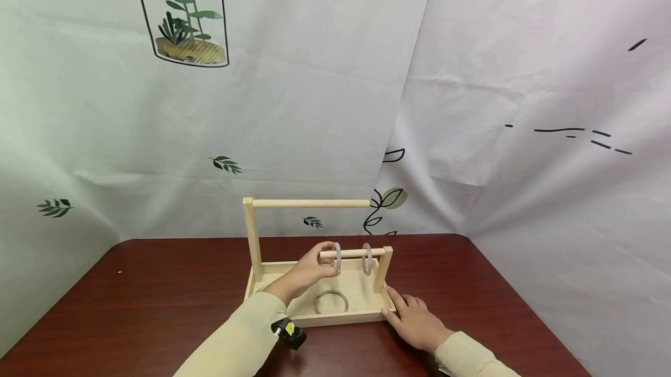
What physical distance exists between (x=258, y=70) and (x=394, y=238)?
0.608 meters

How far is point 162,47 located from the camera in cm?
38.6

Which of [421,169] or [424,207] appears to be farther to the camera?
[424,207]

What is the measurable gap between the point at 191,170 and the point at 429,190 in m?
0.598

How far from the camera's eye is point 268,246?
743 mm

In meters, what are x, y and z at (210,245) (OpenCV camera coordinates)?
(-0.348, 0.167, 0.643)

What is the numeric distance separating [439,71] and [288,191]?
45.4 cm

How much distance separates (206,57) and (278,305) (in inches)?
18.17

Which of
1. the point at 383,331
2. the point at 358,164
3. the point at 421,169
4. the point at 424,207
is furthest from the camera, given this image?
the point at 424,207

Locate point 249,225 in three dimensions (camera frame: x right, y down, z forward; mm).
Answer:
(-172, 76, 456)

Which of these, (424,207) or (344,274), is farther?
(424,207)

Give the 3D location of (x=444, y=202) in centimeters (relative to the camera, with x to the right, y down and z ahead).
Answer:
(29.9, 4.4, 69.3)

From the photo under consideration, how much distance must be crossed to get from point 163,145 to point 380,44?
0.474 m

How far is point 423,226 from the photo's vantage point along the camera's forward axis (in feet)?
2.445

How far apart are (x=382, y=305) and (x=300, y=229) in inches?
11.91

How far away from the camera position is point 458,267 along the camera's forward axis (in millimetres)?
650

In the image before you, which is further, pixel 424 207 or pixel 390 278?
pixel 424 207

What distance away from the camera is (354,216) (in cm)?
69.5

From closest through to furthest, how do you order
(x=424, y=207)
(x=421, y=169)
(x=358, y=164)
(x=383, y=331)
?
(x=383, y=331) → (x=358, y=164) → (x=421, y=169) → (x=424, y=207)

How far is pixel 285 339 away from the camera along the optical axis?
0.377 m

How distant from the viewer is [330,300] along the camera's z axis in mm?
525

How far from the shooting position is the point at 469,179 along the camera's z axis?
0.612m

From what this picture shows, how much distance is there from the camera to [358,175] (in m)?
0.601
